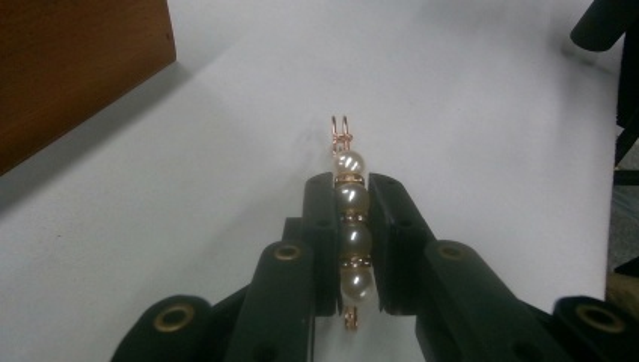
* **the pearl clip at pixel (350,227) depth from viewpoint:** 9.1 cm.
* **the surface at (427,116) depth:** 15.7 cm.
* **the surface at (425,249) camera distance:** 6.9 cm.
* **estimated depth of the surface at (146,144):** 12.0 cm.
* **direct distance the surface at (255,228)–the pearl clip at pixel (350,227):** 3.8 cm.
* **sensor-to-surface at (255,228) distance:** 11.2 cm.
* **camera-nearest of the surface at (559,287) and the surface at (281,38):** The surface at (559,287).
